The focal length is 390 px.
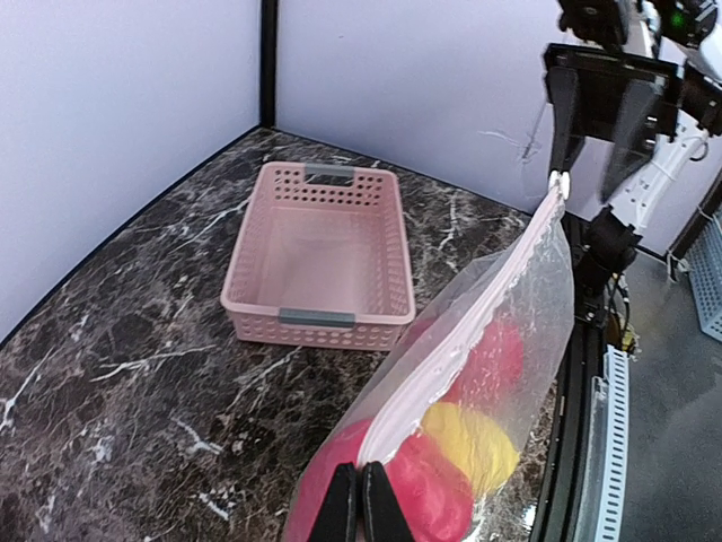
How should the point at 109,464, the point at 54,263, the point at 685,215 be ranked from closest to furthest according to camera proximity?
the point at 109,464, the point at 54,263, the point at 685,215

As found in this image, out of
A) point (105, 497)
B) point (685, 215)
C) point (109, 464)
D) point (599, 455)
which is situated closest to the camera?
point (105, 497)

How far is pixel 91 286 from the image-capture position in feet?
1.583

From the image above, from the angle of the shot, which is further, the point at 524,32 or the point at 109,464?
the point at 524,32

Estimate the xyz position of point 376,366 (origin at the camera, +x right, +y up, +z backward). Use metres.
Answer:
(0.029, -0.113, -0.455)

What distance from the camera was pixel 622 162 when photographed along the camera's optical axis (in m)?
0.181

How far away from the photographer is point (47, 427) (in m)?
0.333

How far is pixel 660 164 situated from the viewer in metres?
0.407

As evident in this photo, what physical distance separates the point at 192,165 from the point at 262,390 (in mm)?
512

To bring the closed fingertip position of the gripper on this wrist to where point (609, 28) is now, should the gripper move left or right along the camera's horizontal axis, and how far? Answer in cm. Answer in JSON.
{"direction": "right", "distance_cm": 13.3}

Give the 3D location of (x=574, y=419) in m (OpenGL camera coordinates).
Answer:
(0.287, -0.189, -0.417)

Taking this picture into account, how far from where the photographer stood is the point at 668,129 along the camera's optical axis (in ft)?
0.616

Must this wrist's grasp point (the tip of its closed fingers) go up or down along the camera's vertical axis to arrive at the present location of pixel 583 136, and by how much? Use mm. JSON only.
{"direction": "up", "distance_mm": 150}

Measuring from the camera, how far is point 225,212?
24.35 inches

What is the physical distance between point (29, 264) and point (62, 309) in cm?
8.8

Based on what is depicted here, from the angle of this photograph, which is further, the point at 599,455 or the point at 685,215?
the point at 685,215

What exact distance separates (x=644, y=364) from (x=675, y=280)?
30.9cm

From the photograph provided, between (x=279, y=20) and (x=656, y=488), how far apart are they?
1083 mm

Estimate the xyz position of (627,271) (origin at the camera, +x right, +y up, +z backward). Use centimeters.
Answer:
(54.8, 0.1, -63.3)

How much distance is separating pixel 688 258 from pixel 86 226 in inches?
46.75

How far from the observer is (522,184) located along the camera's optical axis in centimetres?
75.3

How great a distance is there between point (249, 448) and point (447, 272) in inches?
14.80

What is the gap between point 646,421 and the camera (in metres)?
0.414

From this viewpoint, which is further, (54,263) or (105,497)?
(54,263)

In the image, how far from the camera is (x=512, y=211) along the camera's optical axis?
71.6 centimetres

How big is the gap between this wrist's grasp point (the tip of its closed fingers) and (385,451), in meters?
0.010

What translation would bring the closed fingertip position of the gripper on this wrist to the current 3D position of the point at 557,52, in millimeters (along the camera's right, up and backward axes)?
(139, 205, -118)
